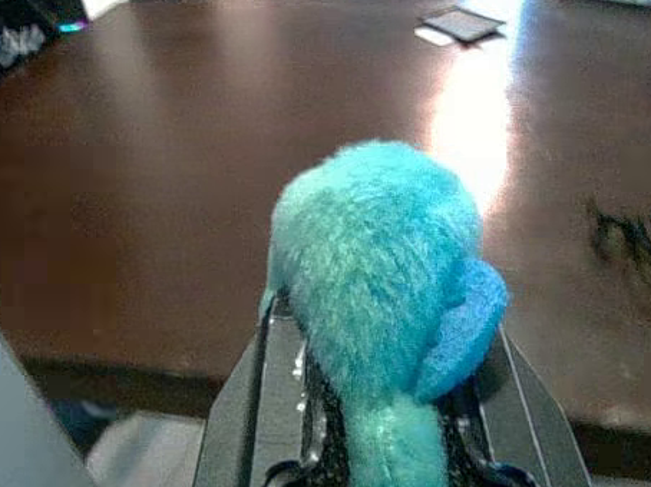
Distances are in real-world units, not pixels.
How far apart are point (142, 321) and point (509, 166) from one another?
26.6cm

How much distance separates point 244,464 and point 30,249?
0.39m

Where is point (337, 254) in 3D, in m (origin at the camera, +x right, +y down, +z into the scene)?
(0.002, 0.001, 0.078)

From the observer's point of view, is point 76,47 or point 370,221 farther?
point 76,47

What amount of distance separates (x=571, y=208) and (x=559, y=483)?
0.33 metres

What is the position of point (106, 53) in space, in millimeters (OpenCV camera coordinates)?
(-281, -244, 730)

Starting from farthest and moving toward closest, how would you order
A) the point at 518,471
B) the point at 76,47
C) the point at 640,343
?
the point at 76,47, the point at 640,343, the point at 518,471

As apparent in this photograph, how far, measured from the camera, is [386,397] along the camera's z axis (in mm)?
72

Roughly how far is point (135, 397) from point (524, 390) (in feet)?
0.93

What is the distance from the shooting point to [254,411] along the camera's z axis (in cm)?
7.4

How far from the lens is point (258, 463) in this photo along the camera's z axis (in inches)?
2.67

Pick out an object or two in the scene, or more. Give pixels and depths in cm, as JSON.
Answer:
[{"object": "fluffy turquoise pompom", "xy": [379, 258], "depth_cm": 7.5}]

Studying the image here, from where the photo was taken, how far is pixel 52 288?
1.210 ft

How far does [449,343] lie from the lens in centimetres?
7.4

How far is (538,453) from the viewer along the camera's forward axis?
68 millimetres

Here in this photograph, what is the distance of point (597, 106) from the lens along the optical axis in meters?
0.47

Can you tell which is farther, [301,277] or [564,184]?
[564,184]

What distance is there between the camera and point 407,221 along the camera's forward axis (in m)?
0.08
